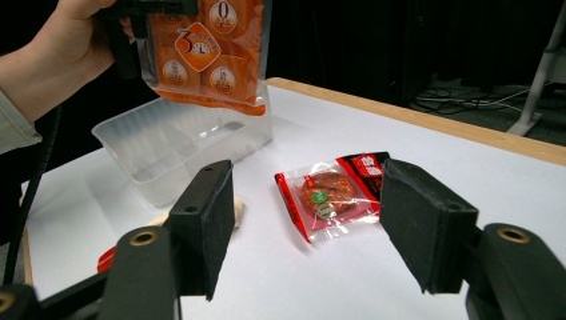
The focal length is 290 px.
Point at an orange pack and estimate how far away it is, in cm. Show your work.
Pixel: (203, 50)
Endpoints: (138, 52), (265, 58)
Apparent span = sqrt((265 - 138)^2 + (58 - 52)^2) = 127 px
Physical span ≈ 16.9 cm
Distance from the camera = focal length * physical span / apparent span = 290 * 16.9 / 127 = 38.6 cm
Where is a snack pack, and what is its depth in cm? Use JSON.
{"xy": [331, 190], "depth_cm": 32.3}
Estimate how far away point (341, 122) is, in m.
0.49
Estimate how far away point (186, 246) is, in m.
0.07
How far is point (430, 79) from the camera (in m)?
1.97
